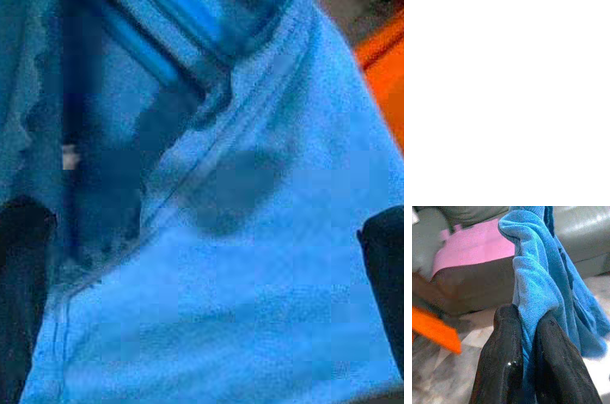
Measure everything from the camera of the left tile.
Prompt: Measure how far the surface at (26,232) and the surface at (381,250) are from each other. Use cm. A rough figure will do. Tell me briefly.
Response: Somewhere around 7 centimeters.

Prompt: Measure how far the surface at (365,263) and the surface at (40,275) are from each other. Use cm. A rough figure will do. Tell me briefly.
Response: Somewhere around 7 centimeters.

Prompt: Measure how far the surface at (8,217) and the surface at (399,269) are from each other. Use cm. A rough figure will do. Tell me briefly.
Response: Somewhere around 8 centimeters.

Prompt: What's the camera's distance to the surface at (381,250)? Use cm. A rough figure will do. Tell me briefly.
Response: It's about 10 centimeters away.

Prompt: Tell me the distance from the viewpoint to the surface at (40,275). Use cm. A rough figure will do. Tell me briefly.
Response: Somewhere near 9 centimeters.

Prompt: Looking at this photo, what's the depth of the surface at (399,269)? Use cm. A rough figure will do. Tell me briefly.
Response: About 9 centimeters.

